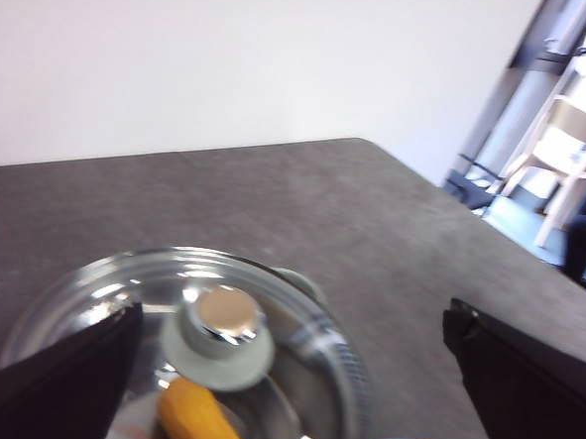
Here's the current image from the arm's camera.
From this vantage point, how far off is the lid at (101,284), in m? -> about 0.343 metres
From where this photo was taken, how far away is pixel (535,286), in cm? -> about 80.4 centimetres
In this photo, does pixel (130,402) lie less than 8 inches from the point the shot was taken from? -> no
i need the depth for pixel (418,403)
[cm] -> about 51.3 centimetres
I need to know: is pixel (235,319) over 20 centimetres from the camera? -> yes
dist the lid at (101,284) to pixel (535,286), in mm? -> about 744 millimetres
